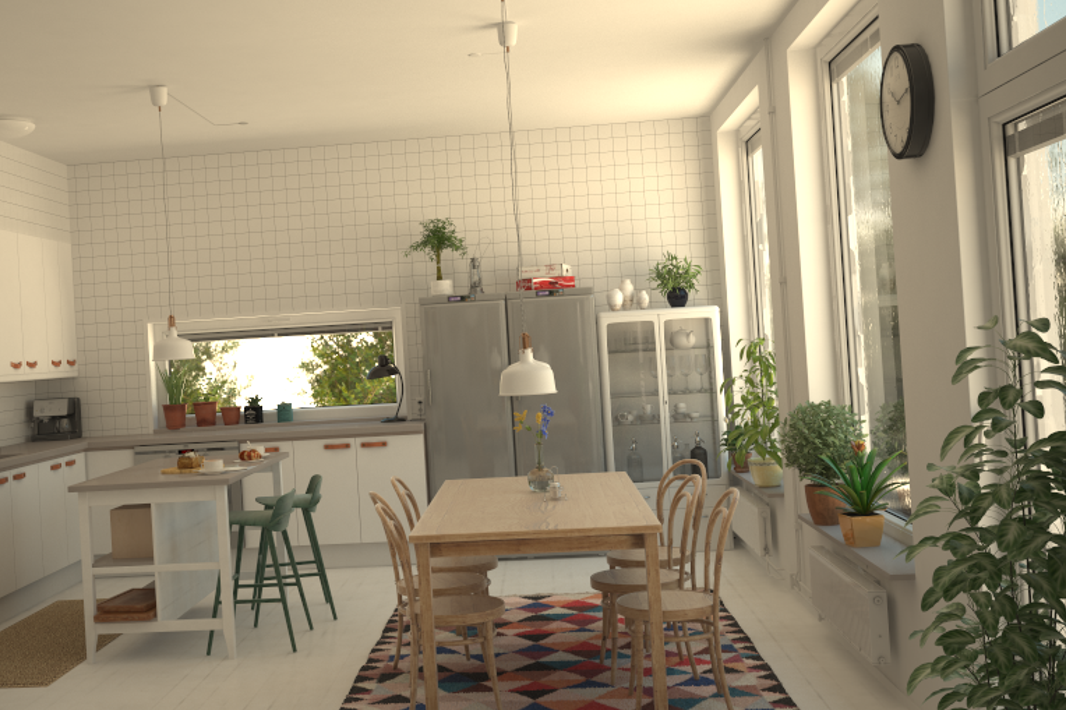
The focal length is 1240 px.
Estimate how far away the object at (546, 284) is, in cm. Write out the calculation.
Edges: (516, 285), (576, 282)
Real span ~ 40.4 cm
Span in the image = sqrt((576 - 516)**2 + (285 - 282)**2) = 60 px
Depth = focal length * real span / span in the image = 1240 * 40.4 / 60 = 834.9 cm
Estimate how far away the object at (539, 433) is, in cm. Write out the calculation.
Edges: (541, 406), (542, 491)
Real span ~ 37.9 cm
Span in the image = sqrt((542 - 541)**2 + (491 - 406)**2) = 85 px
Depth = focal length * real span / span in the image = 1240 * 37.9 / 85 = 552.9 cm
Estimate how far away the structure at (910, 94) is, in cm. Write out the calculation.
Edges: (907, 43), (907, 158)
Real span ~ 37.2 cm
Span in the image = 158 - 43 = 115 px
Depth = focal length * real span / span in the image = 1240 * 37.2 / 115 = 401.1 cm
